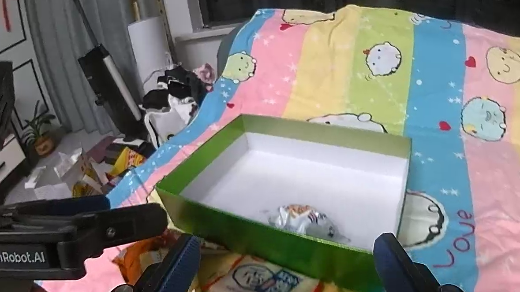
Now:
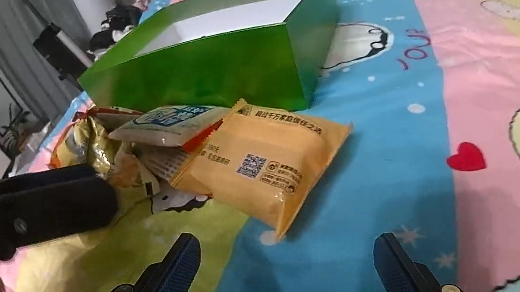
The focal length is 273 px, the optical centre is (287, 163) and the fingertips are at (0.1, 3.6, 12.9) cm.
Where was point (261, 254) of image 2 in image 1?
out of view
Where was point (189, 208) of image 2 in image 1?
out of view
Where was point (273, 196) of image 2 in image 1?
out of view
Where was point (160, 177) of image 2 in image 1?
out of view
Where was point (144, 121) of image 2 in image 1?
[247, 285]
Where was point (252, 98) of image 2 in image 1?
[339, 280]
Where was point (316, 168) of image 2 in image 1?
out of view
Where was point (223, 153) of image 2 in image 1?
out of view
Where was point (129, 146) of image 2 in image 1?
out of view
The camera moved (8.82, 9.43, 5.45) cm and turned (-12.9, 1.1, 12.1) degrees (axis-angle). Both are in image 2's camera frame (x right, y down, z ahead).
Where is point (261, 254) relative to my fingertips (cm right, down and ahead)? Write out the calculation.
Match in image 1: out of view, so can't triangulate
Estimated depth ≈ 13.9 cm
Right of the camera ≈ -1.4 cm
Down from the camera ≈ 4.8 cm
Offset = (right, down, depth) - fingertips = (-1.4, 4.8, 13.9) - (0.1, 3.6, 12.9) = (-1.5, 1.2, 1.0) cm
Would the fingertips close on that exact spot? maybe
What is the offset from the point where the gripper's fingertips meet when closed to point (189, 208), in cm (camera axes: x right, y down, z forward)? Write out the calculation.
Match in image 1: out of view, so can't triangulate
Estimated depth ≈ 17.1 cm
Right of the camera ≈ -6.5 cm
Down from the camera ≈ 2.9 cm
Offset = (right, down, depth) - fingertips = (-6.5, 2.9, 17.1) - (0.1, 3.6, 12.9) = (-6.6, -0.7, 4.2) cm
Would the fingertips close on that exact spot? no
